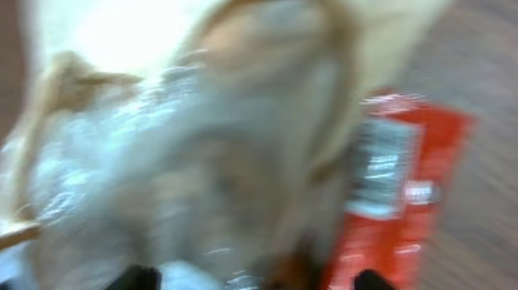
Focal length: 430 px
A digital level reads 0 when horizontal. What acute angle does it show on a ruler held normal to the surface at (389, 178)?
80 deg.

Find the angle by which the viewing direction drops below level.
81 deg.

